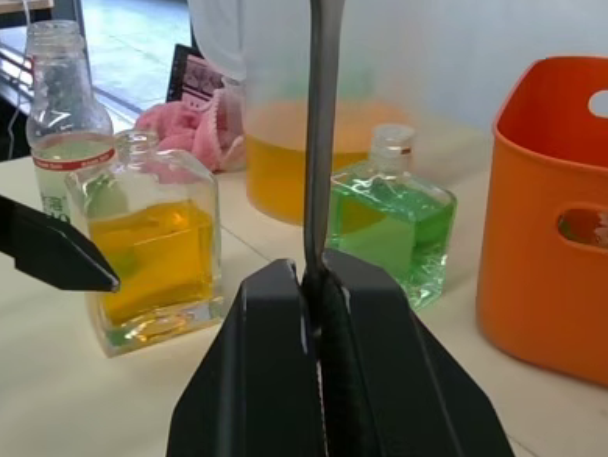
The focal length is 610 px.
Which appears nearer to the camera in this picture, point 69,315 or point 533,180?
point 533,180

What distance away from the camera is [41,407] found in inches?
14.08

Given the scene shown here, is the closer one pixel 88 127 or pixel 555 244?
pixel 555 244

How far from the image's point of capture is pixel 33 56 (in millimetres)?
423

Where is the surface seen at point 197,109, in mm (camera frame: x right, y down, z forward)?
(-128, -141, 713)

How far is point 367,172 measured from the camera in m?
0.460

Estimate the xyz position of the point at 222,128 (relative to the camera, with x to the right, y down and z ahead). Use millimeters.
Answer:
(-92, -111, 672)

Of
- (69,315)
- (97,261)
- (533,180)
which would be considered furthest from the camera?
(69,315)

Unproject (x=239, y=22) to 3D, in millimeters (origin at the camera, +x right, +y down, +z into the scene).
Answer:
(-60, -188, 550)

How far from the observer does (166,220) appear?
0.390 metres

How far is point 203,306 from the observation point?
1.415ft

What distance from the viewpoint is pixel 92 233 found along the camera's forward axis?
371 millimetres

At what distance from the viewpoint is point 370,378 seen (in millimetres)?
66

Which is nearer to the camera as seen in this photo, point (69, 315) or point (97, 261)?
point (97, 261)

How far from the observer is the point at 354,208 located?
455 mm

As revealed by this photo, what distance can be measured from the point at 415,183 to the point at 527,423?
17.6 centimetres

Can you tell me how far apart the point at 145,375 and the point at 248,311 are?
342mm

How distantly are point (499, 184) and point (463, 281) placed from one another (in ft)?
0.457

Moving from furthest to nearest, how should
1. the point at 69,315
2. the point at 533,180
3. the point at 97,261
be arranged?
1. the point at 69,315
2. the point at 533,180
3. the point at 97,261

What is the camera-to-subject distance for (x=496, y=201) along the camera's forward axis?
391 mm

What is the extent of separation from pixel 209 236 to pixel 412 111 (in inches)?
9.83

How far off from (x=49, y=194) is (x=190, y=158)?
5.15 inches
